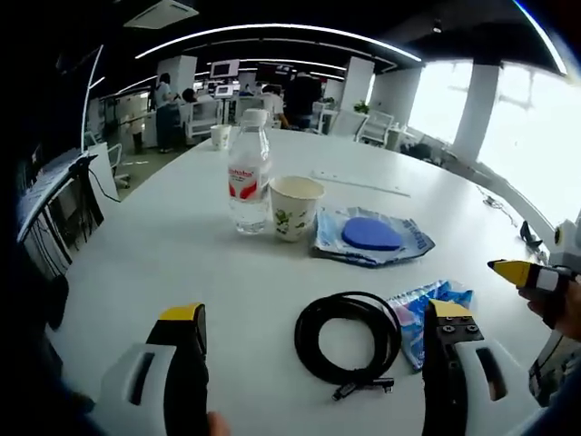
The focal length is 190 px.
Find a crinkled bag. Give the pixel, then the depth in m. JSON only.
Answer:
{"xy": [413, 241], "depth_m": 0.309}

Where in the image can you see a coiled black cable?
[348,298]

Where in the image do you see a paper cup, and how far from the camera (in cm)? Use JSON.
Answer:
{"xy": [295, 208], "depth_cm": 24.2}

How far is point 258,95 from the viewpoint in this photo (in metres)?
2.064

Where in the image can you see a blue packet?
(417,312)

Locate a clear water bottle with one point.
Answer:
(248, 173)

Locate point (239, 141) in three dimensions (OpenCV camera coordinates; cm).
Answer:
(-8.3, -9.9, 20.6)

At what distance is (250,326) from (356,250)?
0.609 ft

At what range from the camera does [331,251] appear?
266mm

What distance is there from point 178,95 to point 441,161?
415.4cm

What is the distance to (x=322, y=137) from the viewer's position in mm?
902

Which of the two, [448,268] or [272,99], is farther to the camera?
[272,99]

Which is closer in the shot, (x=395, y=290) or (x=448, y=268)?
(x=395, y=290)

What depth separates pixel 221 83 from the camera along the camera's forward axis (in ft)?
7.738

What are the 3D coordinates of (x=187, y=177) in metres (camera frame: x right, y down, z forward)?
(-0.302, -0.115, 0.404)

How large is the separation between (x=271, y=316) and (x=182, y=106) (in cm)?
296.8

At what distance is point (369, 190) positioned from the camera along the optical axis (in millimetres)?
481

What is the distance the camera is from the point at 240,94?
253.5 centimetres

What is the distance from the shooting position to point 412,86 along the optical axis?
3.038m

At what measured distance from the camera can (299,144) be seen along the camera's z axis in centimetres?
72.9

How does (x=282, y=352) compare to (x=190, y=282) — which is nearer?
(x=282, y=352)

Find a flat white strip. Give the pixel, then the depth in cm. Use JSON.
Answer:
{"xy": [358, 183], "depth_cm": 50.4}

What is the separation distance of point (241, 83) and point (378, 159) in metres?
3.066
